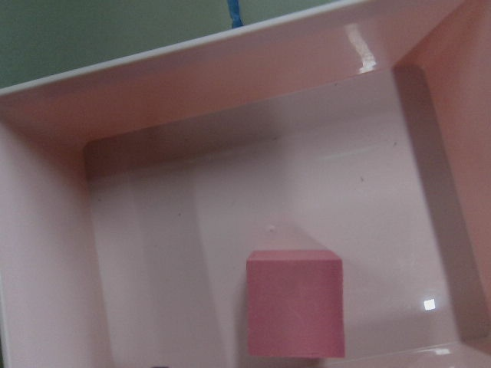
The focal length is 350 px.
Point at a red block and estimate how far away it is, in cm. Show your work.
Position in the image: (294, 285)
Opposite edges: (248, 304), (342, 303)
Apparent span = sqrt((342 - 248)^2 + (304 - 303)^2) = 94 px
Real span ≈ 6.4 cm
Distance = focal length * real span / apparent span = 350 * 6.4 / 94 = 23.8 cm
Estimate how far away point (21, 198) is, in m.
0.251
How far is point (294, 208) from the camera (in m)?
0.307
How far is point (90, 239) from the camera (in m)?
0.315
